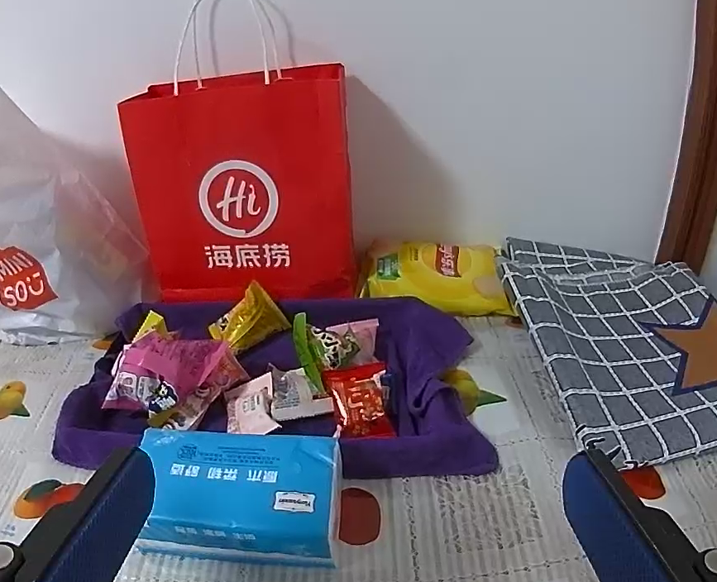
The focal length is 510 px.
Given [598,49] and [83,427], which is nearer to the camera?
[83,427]

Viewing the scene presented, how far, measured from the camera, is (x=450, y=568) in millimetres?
317

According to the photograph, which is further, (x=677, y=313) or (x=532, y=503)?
(x=677, y=313)

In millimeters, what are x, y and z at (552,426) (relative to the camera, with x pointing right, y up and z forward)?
(174, -121, 423)

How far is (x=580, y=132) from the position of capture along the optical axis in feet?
1.892

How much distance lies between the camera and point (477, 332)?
0.547m

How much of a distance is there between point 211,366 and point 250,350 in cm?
9.8

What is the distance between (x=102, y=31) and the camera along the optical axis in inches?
19.07

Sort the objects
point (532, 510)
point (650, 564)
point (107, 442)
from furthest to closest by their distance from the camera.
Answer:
1. point (107, 442)
2. point (532, 510)
3. point (650, 564)

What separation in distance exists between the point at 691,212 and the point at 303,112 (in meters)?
0.529

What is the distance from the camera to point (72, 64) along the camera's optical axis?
0.502 metres

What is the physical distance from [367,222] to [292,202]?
15.7 cm

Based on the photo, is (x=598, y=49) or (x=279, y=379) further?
(x=598, y=49)

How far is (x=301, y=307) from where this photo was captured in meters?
0.551

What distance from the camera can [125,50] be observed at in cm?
50.1

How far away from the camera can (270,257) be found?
0.533 metres

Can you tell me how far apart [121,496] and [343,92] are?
431 mm

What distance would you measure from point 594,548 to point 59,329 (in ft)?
2.020

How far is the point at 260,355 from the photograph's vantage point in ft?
1.719

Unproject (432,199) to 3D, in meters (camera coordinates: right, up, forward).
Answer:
(0.093, 0.114, 0.625)

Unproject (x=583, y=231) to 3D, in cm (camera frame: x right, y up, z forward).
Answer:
(30.9, 8.4, 65.1)

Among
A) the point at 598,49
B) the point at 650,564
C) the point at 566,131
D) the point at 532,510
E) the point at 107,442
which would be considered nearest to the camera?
the point at 650,564

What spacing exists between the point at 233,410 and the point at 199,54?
1.272 feet
